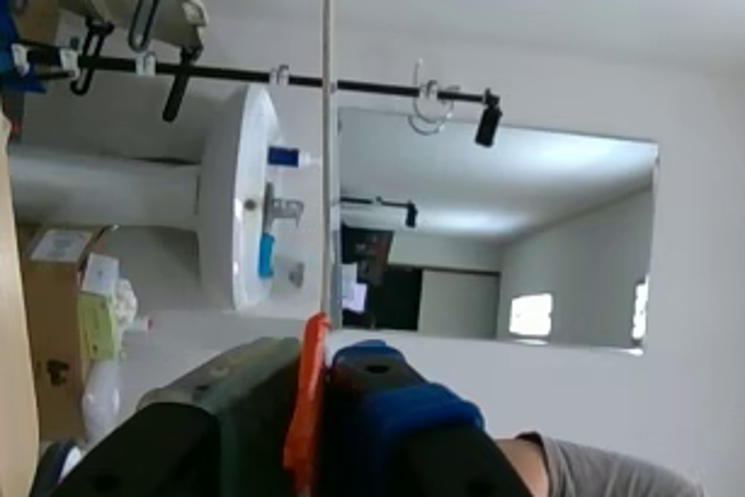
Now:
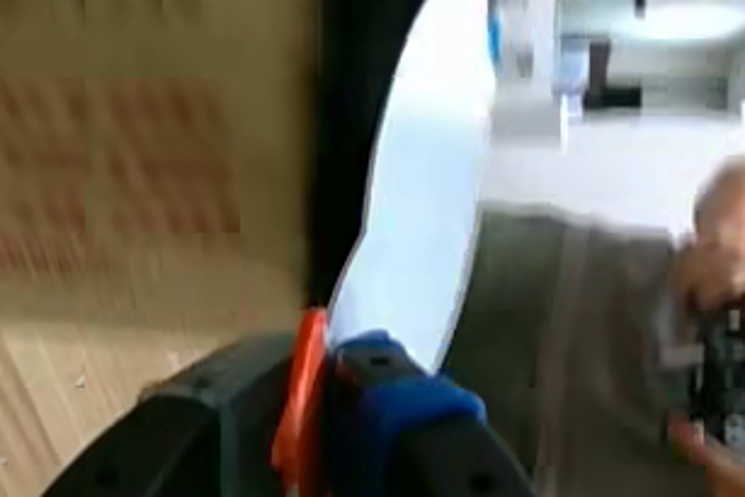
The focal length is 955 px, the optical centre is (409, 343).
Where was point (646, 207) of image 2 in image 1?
hidden
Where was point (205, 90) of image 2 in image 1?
out of view
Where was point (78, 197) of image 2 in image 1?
out of view
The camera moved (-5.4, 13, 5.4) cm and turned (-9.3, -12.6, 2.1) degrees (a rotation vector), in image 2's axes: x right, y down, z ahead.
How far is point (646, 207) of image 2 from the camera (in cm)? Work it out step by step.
Same point in image 1: hidden, so can't triangulate
Depth ~ 244.2 cm
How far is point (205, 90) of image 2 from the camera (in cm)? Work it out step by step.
Same point in image 1: out of view, so can't triangulate
Depth ~ 13.1 cm
